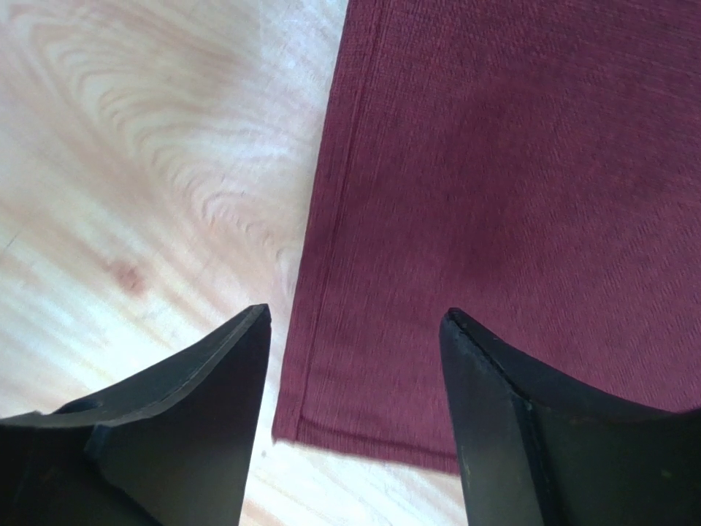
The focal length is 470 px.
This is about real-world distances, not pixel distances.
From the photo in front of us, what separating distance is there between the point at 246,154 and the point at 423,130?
5.7 centimetres

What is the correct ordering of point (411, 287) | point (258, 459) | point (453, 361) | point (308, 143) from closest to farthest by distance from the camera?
point (453, 361) → point (308, 143) → point (411, 287) → point (258, 459)

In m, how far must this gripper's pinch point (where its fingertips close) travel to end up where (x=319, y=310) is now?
0.03

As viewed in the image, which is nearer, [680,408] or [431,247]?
[431,247]

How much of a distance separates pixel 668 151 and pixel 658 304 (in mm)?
55

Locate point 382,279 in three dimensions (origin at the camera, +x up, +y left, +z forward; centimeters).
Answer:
(-0.6, -1.2, 16.9)

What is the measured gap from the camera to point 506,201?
0.499 feet

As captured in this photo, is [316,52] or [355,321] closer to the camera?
[316,52]

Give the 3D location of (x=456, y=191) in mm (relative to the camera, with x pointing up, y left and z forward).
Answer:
(23, -34, 152)

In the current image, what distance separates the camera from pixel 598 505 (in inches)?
2.22

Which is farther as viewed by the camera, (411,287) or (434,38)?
(411,287)

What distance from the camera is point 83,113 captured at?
0.500 ft

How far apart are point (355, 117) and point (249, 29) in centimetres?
4.0

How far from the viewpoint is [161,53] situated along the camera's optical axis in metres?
0.14

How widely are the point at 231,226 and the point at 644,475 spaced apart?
143 millimetres

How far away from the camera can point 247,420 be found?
0.394ft

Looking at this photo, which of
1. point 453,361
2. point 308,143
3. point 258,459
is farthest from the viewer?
point 258,459

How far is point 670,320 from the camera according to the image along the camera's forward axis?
0.17m

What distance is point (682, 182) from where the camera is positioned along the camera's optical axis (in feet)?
0.47

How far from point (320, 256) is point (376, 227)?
23 mm

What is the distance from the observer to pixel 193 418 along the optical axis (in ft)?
0.27

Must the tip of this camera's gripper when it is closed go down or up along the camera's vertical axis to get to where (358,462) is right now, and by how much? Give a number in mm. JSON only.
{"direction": "down", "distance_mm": 75}

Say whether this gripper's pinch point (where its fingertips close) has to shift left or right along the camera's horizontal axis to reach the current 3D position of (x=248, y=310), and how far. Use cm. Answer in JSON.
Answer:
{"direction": "left", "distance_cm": 3.1}

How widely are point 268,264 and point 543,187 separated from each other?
97 mm

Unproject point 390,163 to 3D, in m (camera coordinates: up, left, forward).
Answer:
(0.032, -0.013, 0.150)

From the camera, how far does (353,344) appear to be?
18.3 centimetres

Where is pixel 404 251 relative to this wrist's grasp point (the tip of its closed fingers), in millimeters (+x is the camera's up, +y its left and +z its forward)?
(21, -18, 14)
